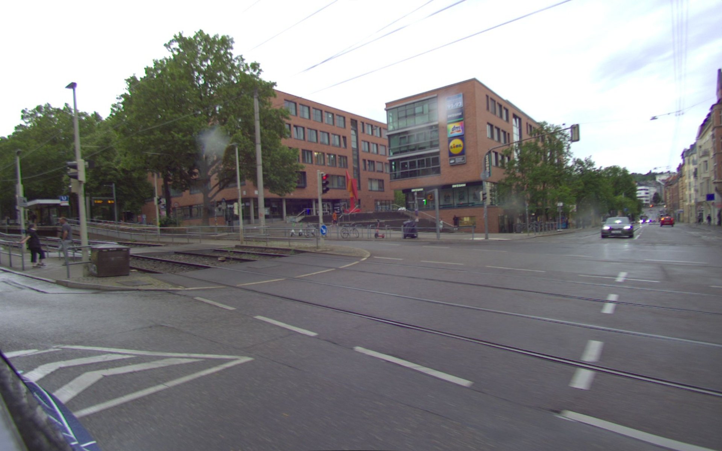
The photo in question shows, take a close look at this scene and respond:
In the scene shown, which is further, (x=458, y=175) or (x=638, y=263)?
(x=458, y=175)

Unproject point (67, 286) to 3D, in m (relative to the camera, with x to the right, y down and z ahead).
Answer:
(-6.96, 1.46, 9.06)

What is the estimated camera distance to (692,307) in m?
5.57

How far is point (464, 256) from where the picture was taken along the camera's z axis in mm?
12853

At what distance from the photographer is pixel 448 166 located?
146ft

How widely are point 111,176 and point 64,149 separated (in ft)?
43.3

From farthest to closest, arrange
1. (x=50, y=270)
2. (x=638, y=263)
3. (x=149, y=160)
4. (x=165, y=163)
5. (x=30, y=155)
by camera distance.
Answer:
(x=30, y=155)
(x=165, y=163)
(x=149, y=160)
(x=50, y=270)
(x=638, y=263)

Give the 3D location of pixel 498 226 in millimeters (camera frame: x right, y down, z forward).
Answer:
(18024, 289, 47426)

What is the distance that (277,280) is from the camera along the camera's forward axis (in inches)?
359

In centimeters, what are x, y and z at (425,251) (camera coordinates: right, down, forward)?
(278, 105, 1499)

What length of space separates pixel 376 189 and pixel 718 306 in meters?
64.9

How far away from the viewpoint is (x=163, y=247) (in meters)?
20.5

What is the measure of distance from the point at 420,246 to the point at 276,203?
4309 centimetres

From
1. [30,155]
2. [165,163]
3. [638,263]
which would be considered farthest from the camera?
[30,155]

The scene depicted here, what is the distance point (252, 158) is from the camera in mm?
32948

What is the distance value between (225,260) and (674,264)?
48.2ft

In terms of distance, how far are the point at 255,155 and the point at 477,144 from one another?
83.4 ft

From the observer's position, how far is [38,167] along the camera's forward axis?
170ft

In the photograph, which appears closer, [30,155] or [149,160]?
[149,160]

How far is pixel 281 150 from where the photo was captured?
112 feet

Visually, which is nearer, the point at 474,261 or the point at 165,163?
the point at 474,261

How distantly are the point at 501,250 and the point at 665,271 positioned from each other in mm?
6218

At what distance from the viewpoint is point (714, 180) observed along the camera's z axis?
50.4 m
